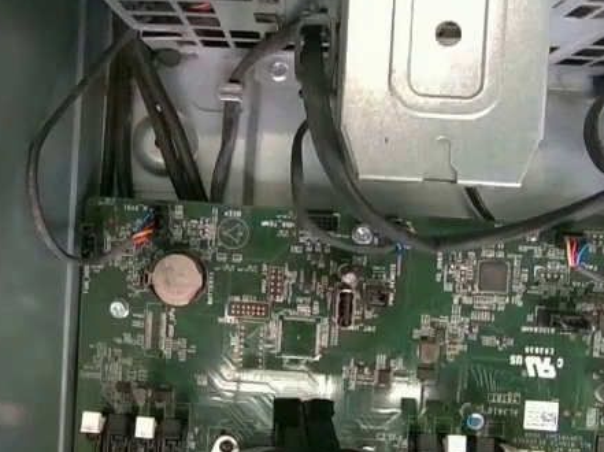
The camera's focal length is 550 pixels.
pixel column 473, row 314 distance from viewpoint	8 inches
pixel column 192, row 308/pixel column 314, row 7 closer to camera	pixel column 314, row 7
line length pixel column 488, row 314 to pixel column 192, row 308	5 inches
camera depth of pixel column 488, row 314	8 inches
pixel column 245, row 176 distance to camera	9 inches
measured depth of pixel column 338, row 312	8 inches
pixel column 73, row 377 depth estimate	8 inches
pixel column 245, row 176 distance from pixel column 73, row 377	4 inches
